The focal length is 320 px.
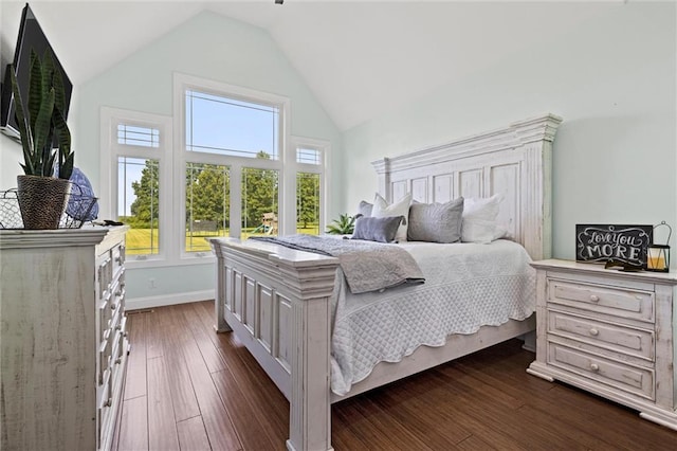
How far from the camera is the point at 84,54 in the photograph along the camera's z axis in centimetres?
285

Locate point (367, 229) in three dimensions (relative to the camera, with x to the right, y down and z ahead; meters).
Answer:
(0.25, 0.03, 2.75)

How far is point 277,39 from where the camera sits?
4.54 meters

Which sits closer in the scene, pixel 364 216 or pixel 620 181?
pixel 620 181

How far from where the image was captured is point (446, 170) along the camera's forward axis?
3.35 m

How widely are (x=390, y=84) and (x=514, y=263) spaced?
2690 mm

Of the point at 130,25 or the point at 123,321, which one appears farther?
the point at 130,25

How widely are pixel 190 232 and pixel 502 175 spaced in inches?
144

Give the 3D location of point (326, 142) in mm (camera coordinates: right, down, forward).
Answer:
(-194, -1327, 5109)

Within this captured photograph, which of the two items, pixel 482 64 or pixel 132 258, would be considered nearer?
pixel 482 64

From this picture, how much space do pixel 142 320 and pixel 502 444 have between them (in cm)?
329

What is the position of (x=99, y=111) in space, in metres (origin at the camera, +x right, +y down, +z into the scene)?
(-2.62, -1.25, 3.51)

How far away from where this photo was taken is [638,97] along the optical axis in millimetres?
2162

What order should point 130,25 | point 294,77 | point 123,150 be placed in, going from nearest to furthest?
point 130,25
point 123,150
point 294,77

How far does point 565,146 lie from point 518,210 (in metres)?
0.59

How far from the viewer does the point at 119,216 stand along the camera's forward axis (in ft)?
12.2

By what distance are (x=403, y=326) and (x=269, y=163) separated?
3.53 metres

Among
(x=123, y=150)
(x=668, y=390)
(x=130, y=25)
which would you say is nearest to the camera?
(x=668, y=390)

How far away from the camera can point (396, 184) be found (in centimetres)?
402

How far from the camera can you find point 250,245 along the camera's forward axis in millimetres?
2188

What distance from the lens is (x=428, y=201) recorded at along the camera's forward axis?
355 centimetres

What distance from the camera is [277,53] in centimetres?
463

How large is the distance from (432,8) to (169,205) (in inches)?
141
